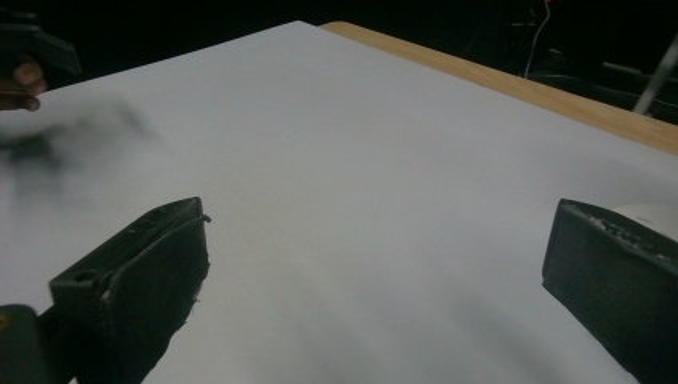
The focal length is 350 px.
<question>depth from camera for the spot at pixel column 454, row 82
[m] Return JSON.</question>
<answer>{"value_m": 0.430}</answer>
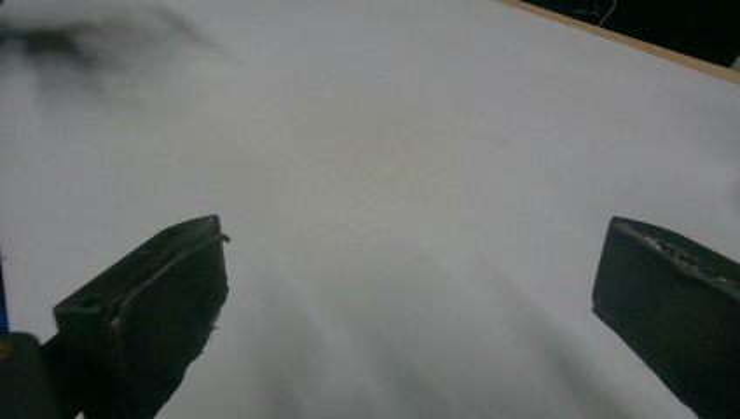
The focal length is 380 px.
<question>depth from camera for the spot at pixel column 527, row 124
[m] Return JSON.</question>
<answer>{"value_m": 0.263}</answer>
